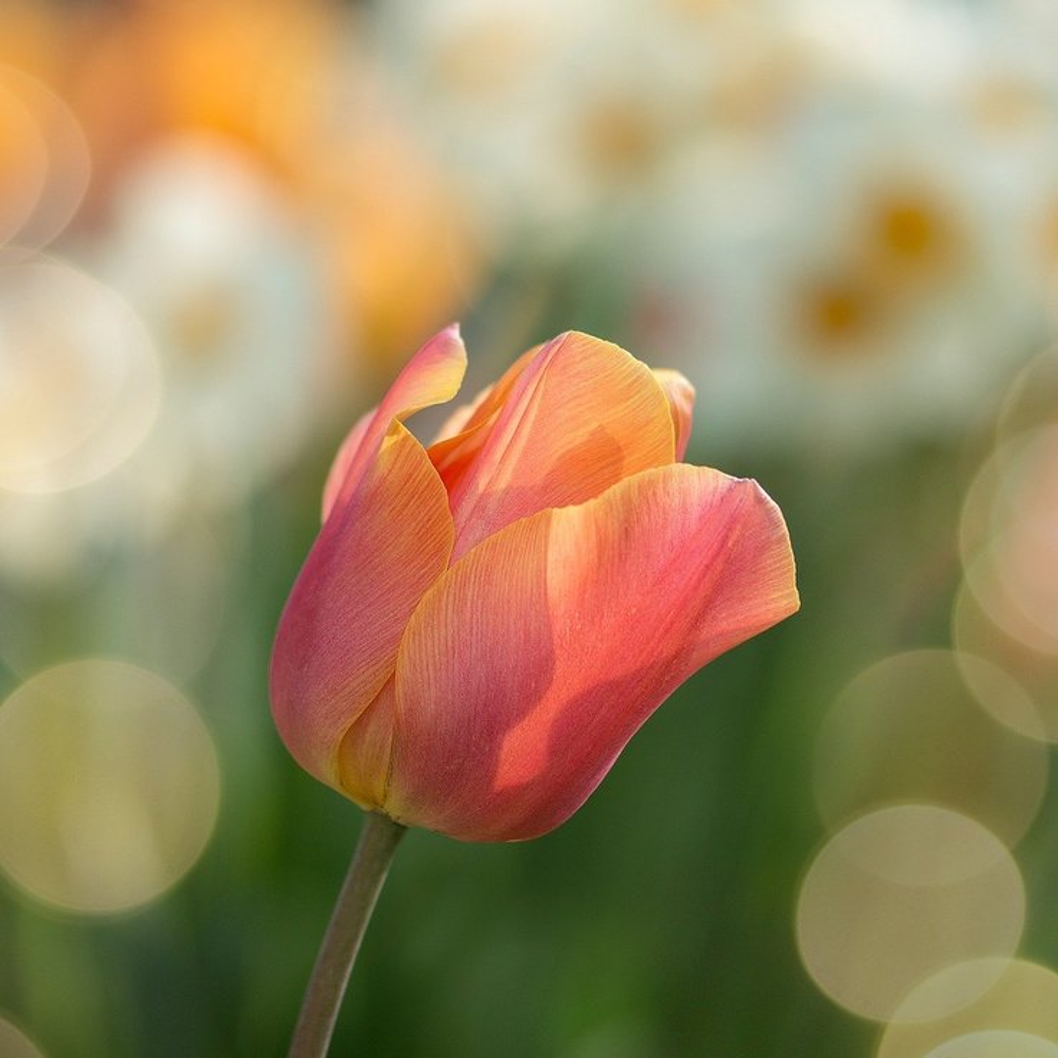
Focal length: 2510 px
The z-distance from the camera to the spot at 381,508 is 10.8 in.
The range from the camera to the pink tulip petal at 575,646 is 10.5 in.
The estimated distance from the green stem at 344,936 to the spot at 361,697 is 1.2 in.
The green stem at 344,936 lies at roughly 10.4 in from the camera.
Seen from the camera, the tulip flower head lies at a depth of 10.5 in.
Along the camera's viewing axis, the spot at 769,554 is 10.5 in out.
From the viewpoint of this photo, the spot at 739,539 is 10.4 in away.
In camera coordinates, the spot at 361,697 has a depth of 11.1 in.
